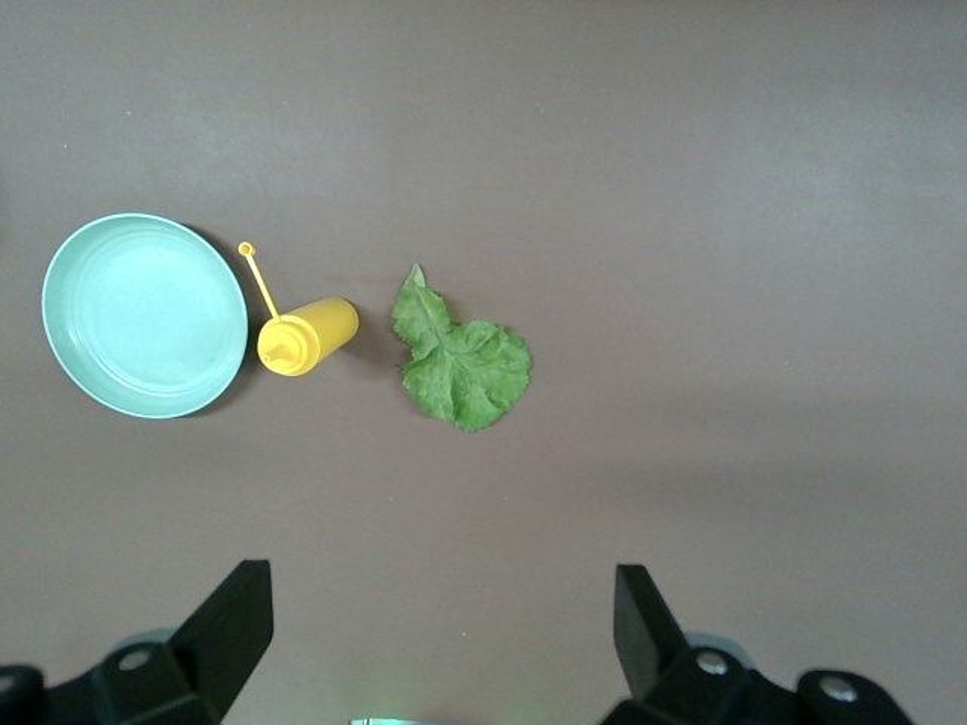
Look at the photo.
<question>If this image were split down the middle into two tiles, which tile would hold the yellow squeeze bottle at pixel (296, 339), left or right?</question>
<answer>left</answer>
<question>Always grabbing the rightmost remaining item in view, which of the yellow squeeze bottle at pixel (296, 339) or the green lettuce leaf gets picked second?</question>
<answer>the yellow squeeze bottle</answer>
